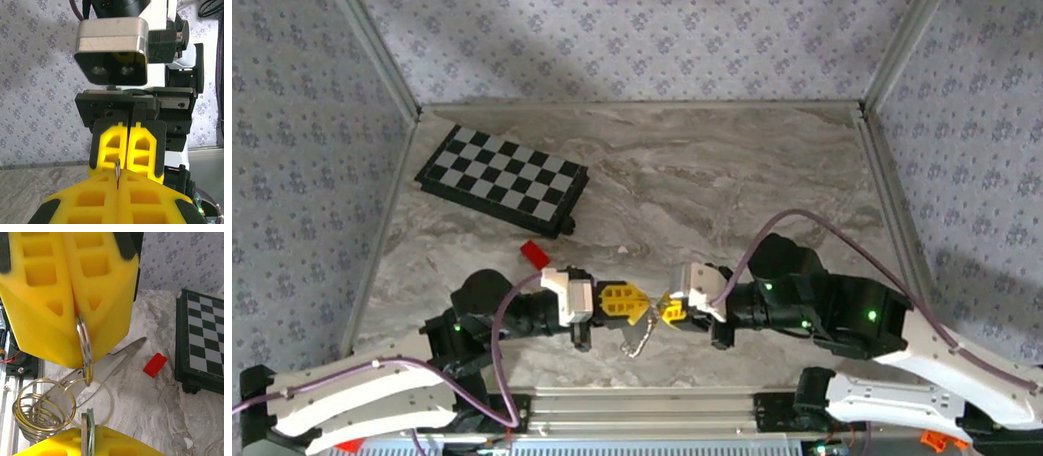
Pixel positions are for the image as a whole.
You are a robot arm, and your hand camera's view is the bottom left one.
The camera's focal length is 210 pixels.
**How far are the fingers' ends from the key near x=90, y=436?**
2.2 cm.

